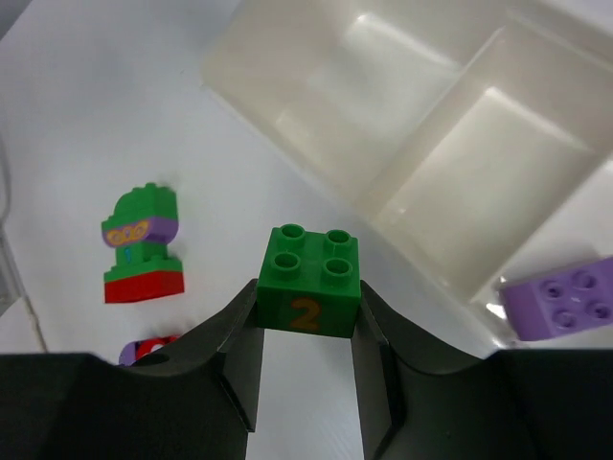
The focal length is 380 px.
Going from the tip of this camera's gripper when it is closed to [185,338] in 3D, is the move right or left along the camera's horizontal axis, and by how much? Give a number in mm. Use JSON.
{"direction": "left", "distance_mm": 27}

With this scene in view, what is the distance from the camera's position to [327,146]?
306mm

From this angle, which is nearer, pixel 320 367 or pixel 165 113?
pixel 320 367

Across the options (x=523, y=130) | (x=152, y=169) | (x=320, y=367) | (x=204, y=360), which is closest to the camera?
(x=204, y=360)

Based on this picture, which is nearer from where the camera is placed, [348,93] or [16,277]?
[348,93]

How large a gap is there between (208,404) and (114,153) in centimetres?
40.4

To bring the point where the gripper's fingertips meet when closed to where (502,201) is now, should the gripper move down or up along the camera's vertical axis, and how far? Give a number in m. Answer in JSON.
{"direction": "up", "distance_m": 0.044}

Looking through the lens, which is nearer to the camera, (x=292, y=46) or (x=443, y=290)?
(x=443, y=290)

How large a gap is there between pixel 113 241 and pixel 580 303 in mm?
352

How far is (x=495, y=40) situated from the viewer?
0.687ft

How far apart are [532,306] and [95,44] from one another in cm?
51.1

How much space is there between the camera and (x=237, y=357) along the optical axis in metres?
0.09

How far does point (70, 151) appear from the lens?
42.5 cm

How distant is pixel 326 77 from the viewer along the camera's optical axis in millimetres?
315

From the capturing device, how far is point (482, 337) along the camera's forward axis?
247mm

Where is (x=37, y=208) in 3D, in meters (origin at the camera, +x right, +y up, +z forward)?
(-0.320, 0.030, 0.433)

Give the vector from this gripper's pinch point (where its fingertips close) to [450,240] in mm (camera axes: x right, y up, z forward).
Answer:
(98, 18, 111)

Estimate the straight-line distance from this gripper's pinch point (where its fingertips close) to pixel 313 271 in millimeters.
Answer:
31

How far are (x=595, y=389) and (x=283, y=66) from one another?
11.97 inches

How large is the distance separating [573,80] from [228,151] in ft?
0.85

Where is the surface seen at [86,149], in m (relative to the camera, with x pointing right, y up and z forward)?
(-0.252, 0.094, 0.415)

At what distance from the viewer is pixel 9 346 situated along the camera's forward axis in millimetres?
412

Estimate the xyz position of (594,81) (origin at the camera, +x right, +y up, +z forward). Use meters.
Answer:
(0.144, 0.078, 0.191)

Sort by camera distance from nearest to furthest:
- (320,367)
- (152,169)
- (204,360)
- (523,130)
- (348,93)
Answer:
(204,360) < (523,130) < (320,367) < (348,93) < (152,169)

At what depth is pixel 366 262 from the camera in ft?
0.93

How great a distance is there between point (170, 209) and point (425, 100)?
0.24 m

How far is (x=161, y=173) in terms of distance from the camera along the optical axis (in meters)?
0.37
